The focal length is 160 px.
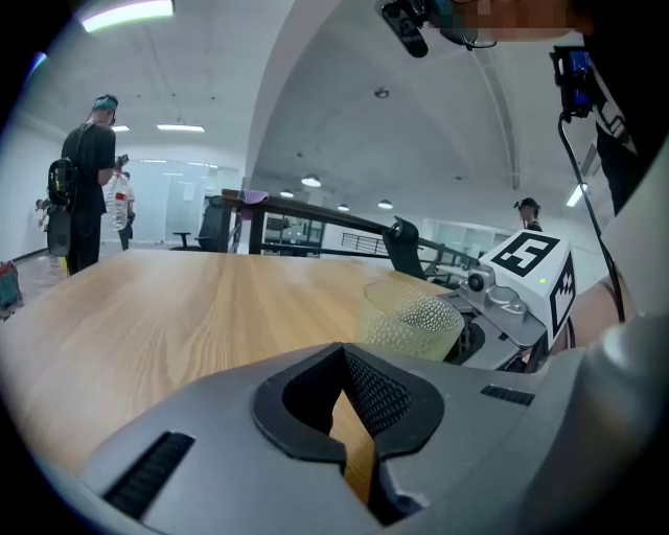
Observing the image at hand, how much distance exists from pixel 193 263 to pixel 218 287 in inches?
7.83

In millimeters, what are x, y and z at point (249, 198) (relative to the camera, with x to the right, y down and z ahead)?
(-392, -298, 611)

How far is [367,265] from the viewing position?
0.862 meters

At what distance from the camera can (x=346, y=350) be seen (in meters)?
0.094

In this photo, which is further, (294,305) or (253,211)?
(253,211)

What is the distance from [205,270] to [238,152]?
5.142 metres

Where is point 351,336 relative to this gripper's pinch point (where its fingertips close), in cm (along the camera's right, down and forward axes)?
(1.3, 5.8, 12.1)

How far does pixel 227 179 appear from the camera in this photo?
370.0 centimetres

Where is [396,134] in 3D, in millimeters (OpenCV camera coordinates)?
(1258, -2833, 2697)

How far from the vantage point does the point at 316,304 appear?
31.3 cm

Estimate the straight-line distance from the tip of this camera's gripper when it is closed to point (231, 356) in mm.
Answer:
143

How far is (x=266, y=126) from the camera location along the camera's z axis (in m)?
1.601

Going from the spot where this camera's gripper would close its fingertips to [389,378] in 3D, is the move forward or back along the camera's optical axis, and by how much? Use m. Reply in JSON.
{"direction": "back", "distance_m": 0.048}

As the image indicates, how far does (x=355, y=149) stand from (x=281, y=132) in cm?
191.4

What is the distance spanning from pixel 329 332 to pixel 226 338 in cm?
14.6

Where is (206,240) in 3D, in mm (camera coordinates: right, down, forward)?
(-1477, -276, 1455)

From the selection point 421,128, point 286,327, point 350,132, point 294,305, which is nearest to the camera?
point 286,327

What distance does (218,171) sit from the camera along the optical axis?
138.52 inches

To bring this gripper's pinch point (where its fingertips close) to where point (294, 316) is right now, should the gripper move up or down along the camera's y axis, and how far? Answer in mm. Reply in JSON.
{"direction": "down", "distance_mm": 33}

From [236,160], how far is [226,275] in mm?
5238

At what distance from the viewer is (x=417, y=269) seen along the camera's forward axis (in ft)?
3.574

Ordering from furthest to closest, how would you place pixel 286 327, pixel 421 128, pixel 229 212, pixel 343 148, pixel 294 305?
pixel 343 148 > pixel 421 128 > pixel 229 212 > pixel 294 305 > pixel 286 327

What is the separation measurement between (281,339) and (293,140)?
15.442 ft

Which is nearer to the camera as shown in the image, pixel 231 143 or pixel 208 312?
pixel 208 312

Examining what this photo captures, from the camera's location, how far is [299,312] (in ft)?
0.883

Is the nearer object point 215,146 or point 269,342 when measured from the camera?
point 269,342

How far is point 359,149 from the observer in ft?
11.538
